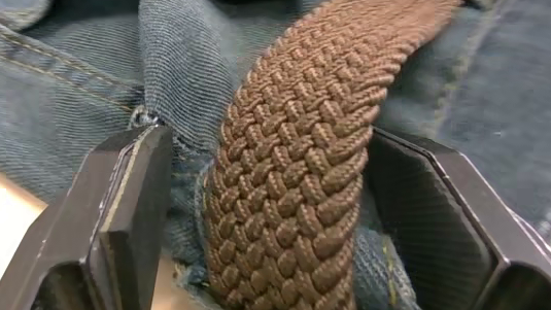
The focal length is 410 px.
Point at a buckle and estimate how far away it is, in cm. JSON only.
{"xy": [487, 278], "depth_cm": 5.8}
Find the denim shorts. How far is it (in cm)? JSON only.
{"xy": [79, 18], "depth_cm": 12.3}
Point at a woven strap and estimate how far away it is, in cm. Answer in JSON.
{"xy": [285, 174], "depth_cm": 7.4}
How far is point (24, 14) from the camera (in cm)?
12.6
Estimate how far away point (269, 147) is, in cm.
7.7
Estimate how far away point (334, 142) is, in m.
0.074
